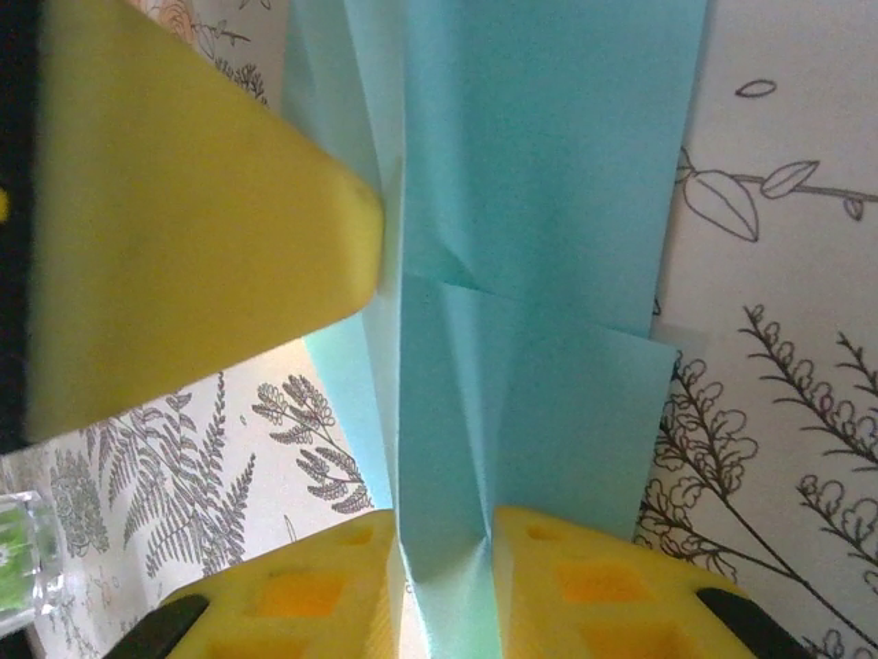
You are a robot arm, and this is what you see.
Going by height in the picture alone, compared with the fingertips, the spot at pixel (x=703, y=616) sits lower.
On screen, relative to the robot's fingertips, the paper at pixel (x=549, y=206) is higher.
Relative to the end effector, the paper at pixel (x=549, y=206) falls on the right.
